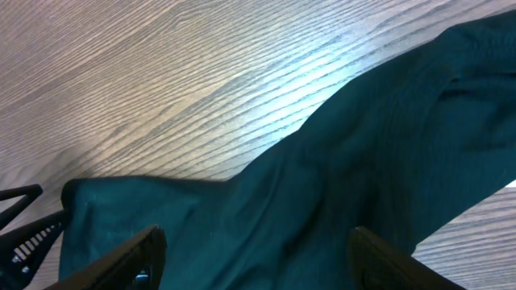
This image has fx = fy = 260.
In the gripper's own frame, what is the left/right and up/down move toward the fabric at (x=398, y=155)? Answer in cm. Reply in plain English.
Shift 12.4 cm to the right and 3.2 cm down.
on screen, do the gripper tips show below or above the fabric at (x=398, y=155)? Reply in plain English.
The gripper tips appear below the fabric at (x=398, y=155) in the picture.
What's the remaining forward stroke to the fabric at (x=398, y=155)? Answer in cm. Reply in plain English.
Around 13.1 cm forward.
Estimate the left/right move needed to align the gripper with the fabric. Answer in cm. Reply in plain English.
12.4 cm to the right, roughly.
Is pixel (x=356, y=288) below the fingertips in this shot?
Yes.
